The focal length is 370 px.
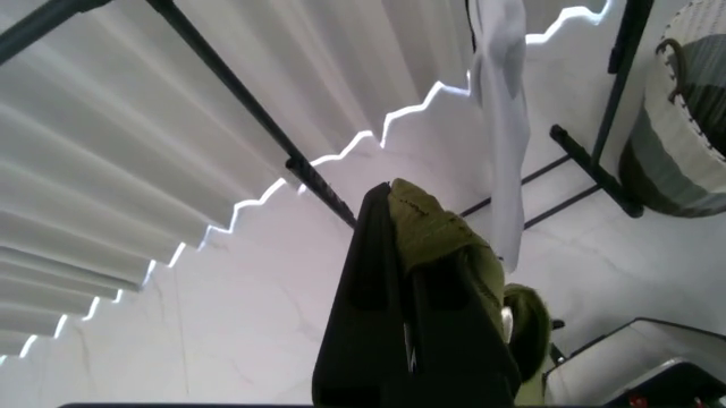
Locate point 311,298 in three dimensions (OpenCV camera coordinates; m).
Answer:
(-0.189, 0.353, 1.376)

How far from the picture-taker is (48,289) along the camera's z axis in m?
1.522

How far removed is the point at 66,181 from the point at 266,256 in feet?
2.387

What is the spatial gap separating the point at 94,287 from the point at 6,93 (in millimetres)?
962

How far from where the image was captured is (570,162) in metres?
1.230

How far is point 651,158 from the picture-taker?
0.905m

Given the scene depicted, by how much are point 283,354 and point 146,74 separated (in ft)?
3.349

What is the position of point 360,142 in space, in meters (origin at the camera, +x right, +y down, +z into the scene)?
(-0.007, -0.274, 1.605)

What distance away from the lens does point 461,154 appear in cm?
140.2

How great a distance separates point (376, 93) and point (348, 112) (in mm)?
132

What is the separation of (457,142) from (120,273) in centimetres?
155.7

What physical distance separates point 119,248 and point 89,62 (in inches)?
32.48

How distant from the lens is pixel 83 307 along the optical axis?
66.98 inches

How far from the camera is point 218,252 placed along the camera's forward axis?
1.635m

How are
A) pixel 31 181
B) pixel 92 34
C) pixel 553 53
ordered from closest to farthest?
1. pixel 92 34
2. pixel 31 181
3. pixel 553 53

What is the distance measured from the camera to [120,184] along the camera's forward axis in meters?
1.283

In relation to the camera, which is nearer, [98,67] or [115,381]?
[98,67]

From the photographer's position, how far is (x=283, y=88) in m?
1.278

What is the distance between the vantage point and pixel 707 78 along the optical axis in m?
1.023

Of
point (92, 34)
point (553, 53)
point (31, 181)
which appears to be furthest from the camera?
point (553, 53)

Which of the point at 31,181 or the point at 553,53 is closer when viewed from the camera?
the point at 31,181

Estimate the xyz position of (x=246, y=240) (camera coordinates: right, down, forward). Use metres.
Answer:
(-0.504, 0.159, 1.605)
